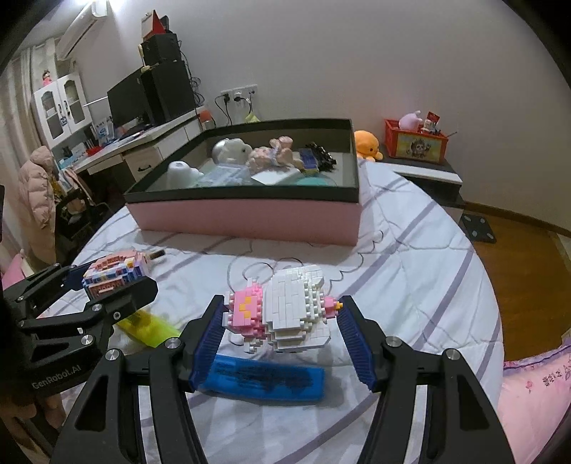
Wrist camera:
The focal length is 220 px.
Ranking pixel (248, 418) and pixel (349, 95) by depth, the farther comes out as pixel (349, 95).
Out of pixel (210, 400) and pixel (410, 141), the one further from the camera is pixel (410, 141).
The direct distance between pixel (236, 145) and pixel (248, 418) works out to thirty-two centimetres.
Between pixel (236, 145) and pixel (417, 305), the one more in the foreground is pixel (417, 305).
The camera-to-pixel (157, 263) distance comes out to twenty-one centimetres.
